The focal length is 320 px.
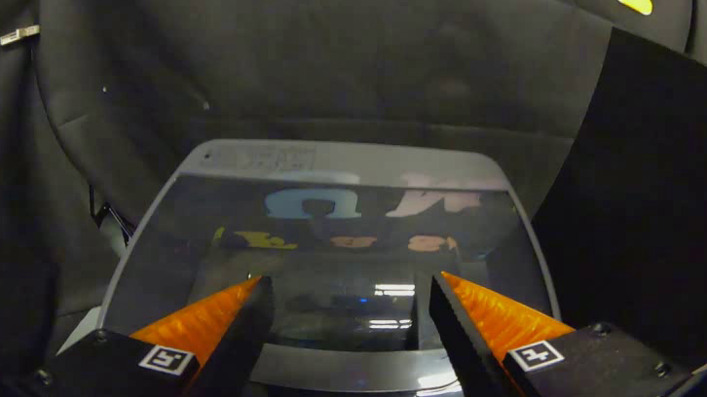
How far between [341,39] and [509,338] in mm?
583

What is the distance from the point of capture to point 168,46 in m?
0.485

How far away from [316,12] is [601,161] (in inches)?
20.55

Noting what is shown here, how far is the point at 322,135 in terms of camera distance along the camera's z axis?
657 mm

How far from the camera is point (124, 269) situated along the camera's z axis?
0.216 metres

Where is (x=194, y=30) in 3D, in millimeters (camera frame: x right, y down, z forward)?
(-307, -355, 470)

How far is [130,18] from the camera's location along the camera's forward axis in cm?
42.4

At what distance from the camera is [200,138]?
2.118 ft

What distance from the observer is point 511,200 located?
0.309 metres

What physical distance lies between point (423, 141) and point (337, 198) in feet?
1.397

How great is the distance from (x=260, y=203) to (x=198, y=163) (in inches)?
3.74

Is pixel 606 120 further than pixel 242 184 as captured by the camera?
No

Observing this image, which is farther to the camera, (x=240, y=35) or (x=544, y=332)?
(x=240, y=35)

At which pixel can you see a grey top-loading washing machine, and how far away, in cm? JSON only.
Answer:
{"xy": [346, 161], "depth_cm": 33.6}

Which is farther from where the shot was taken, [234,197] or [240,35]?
[240,35]

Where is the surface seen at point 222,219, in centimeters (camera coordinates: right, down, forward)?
(-13.2, 2.7, 30.6)

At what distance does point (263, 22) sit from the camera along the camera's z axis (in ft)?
1.578

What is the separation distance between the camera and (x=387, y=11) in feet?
1.584

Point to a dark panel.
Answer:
(657, 185)
